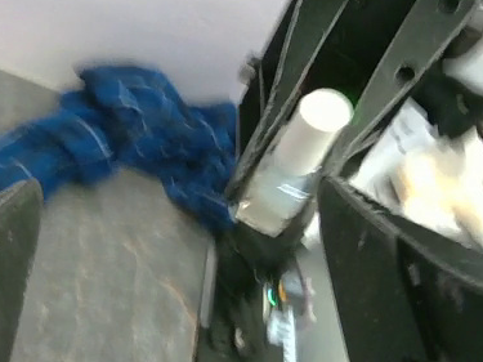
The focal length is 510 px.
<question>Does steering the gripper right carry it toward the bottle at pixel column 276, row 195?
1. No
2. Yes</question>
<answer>2. Yes</answer>
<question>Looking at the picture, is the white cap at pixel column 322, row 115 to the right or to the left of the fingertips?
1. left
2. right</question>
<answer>2. right</answer>
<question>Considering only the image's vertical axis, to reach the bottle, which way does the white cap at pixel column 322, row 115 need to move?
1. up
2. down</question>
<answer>2. down</answer>
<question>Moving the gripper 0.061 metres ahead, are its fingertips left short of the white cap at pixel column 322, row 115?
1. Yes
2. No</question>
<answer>2. No</answer>
